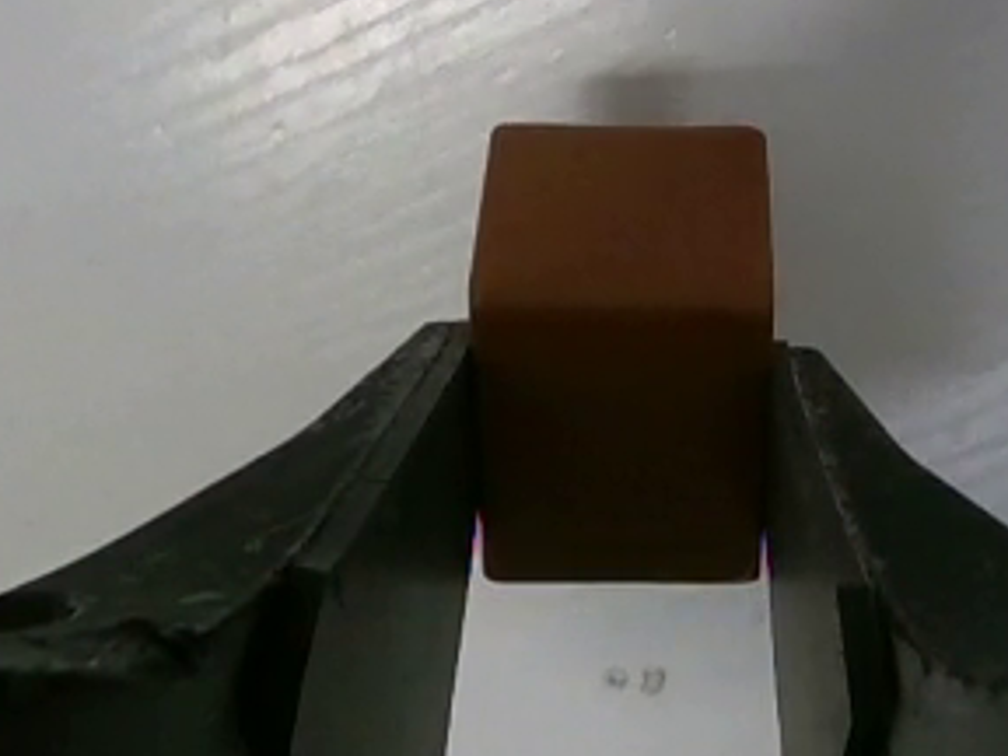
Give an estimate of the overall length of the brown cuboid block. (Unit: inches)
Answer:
1.9 inches
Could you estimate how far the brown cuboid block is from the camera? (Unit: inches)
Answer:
5.3 inches
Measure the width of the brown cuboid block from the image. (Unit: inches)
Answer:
1.1 inches
